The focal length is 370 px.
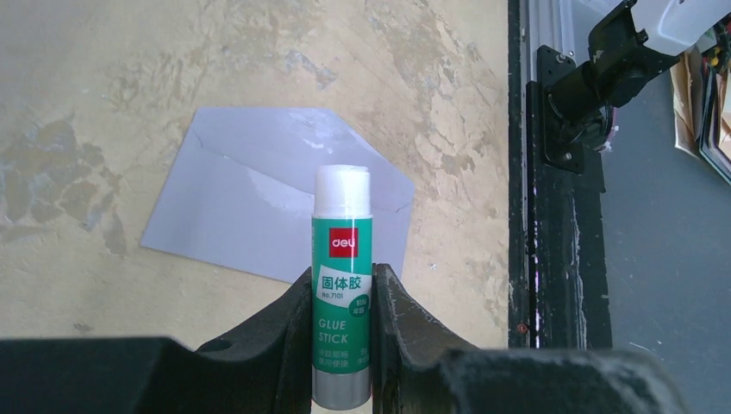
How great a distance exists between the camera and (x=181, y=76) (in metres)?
0.332

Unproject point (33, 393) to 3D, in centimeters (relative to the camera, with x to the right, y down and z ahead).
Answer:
(-2.8, 1.5, 3.1)

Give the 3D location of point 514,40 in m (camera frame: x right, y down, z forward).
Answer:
(0.213, -0.252, 0.549)

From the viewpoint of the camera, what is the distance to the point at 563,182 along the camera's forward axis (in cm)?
48.4

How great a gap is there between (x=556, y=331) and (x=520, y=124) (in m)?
0.268

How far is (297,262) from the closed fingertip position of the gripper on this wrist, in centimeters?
18.3

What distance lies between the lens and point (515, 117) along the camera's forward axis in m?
0.500

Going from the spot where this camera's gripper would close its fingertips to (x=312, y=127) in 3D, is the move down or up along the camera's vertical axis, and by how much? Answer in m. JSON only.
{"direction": "up", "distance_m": 0.102}

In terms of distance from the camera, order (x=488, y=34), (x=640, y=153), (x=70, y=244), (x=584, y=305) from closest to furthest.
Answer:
1. (x=70, y=244)
2. (x=584, y=305)
3. (x=488, y=34)
4. (x=640, y=153)

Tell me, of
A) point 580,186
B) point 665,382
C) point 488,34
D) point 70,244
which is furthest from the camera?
point 488,34

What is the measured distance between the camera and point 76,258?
0.859 feet

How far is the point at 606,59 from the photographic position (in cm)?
42.5

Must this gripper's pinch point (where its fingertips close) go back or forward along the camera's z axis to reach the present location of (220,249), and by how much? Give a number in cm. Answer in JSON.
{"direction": "forward", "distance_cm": 15.2}

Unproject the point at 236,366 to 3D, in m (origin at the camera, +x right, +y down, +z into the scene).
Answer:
(-0.018, 0.021, 0.049)

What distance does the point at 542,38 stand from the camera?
573 mm

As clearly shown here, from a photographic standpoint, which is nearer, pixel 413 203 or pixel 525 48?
pixel 413 203

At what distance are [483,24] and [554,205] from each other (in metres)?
0.278

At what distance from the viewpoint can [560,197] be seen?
0.475 metres

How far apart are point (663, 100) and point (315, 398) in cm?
78.8

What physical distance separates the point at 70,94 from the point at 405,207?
30.3cm

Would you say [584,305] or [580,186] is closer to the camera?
[584,305]

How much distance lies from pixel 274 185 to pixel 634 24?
414 mm

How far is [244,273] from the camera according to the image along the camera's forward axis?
0.997 ft

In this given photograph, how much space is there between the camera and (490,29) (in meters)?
0.532

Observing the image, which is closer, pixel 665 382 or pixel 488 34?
pixel 665 382

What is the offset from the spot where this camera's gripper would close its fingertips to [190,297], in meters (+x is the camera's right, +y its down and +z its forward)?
(-0.131, 0.042, 0.135)

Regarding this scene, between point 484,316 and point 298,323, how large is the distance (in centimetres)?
33.2
